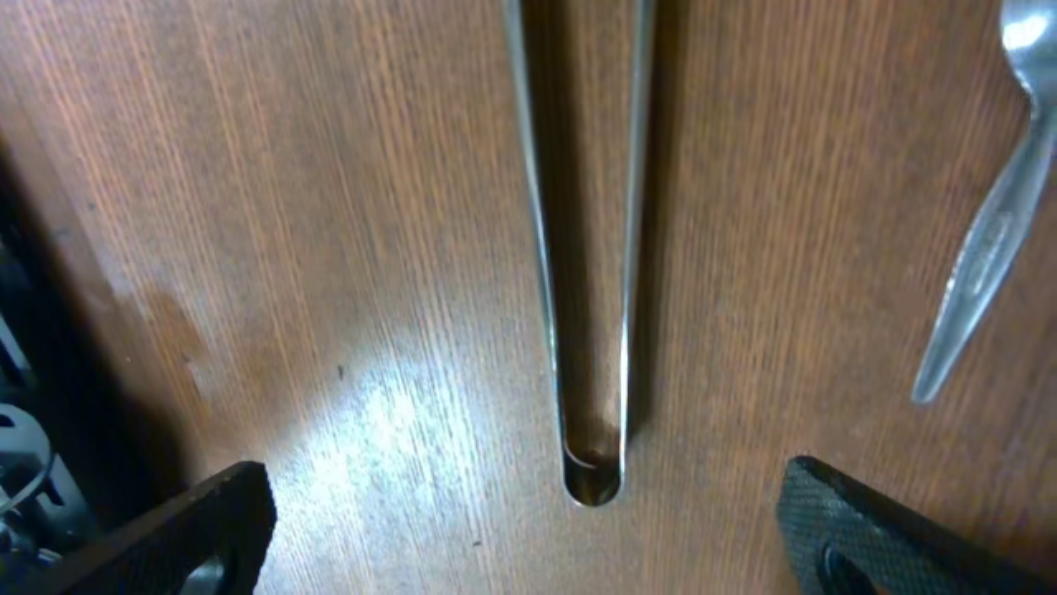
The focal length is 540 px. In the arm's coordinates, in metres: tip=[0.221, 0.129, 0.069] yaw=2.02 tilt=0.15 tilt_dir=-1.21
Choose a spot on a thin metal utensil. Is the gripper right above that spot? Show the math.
Thin metal utensil: pixel (592, 478)
Spot straight below the gripper: (566, 297)
Error right in the image ≈ 0.013 m
Error up in the image ≈ -0.075 m
Image right, in the arm's axes = (cos(yaw), sin(yaw)) = (cos(2.02), sin(2.02)) = (-0.434, 0.901)
Image up, in the arm's axes = (-sin(yaw), cos(yaw)) = (-0.901, -0.434)
Move = error right × image right + error up × image up = 0.013 × (-0.434, 0.901) + (-0.075) × (-0.901, -0.434) = (0.062, 0.044) m
New position = tip + move = (0.221, 0.129) + (0.062, 0.044) = (0.283, 0.173) m
Length of the move = √(0.062² + 0.044²) = 0.076 m
Lined up (within 0.02 m)? 0.076 ≥ 0.02, so no
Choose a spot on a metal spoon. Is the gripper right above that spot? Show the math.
Metal spoon: pixel (988, 248)
Spot straight below the gripper: (566, 297)
Error right in the image ≈ 0.112 m
Error up in the image ≈ 0.024 m
Image right, in the arm's axes = (cos(yaw), sin(yaw)) = (cos(2.02), sin(2.02)) = (-0.434, 0.901)
Image up, in the arm's axes = (-sin(yaw), cos(yaw)) = (-0.901, -0.434)
Move = error right × image right + error up × image up = 0.112 × (-0.434, 0.901) + 0.024 × (-0.901, -0.434) = (-0.070, 0.090) m
New position = tip + move = (0.221, 0.129) + (-0.070, 0.090) = (0.151, 0.219) m
Length of the move = √((-0.070)² + 0.090²) = 0.114 m
Lined up (within 0.02 m)? 0.114 ≥ 0.02, so no
